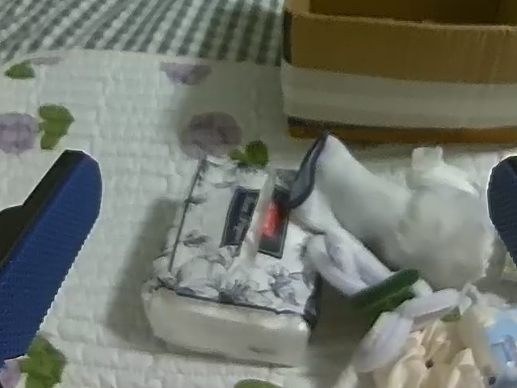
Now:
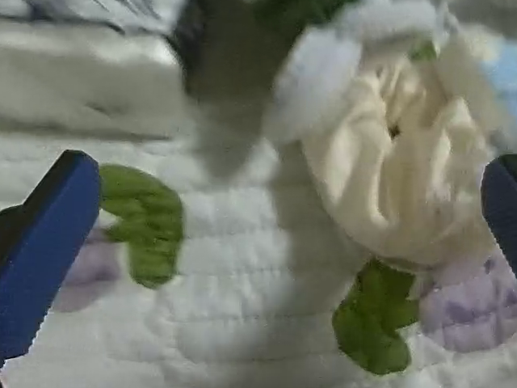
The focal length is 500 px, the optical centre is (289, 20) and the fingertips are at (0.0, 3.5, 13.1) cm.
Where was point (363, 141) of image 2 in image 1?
[410, 371]
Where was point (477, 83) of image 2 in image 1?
[479, 339]
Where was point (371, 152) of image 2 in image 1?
[414, 377]
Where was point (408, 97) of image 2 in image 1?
[438, 345]
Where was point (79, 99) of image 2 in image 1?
[245, 345]
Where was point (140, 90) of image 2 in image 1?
[284, 343]
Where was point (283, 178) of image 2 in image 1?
out of view
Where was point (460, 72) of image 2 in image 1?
[470, 332]
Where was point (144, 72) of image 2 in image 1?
[288, 334]
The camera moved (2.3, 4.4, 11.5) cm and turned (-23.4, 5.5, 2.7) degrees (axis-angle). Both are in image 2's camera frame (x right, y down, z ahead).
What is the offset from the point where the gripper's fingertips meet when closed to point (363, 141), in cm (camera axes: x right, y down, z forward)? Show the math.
Same point in image 1: (410, 371)
Lens distortion: too large to triangulate
Estimated depth ≈ 14.6 cm
Right of the camera = (x − centre x) × depth / focal length = (363 − 289) × 14.6 / 500 = 2.2 cm
Down from the camera = (y − centre y) × depth / focal length = (141 − 20) × 14.6 / 500 = 3.5 cm
From the fingertips = (right, down, depth) − fingertips = (2.2, 3.5, 14.6) − (0.0, 3.5, 13.1) = (2.2, 0.0, 1.5) cm
Between the fingers? maybe
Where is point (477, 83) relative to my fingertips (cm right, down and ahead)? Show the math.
Same point in image 1: (479, 339)
Lens distortion: too large to triangulate
Estimated depth ≈ 14.4 cm
Right of the camera ≈ 5.8 cm
Down from the camera ≈ 1.9 cm
From the fingertips = (right, down, depth) − fingertips = (5.8, 1.9, 14.4) − (0.0, 3.5, 13.1) = (5.8, -1.6, 1.3) cm
Between the fingers? no
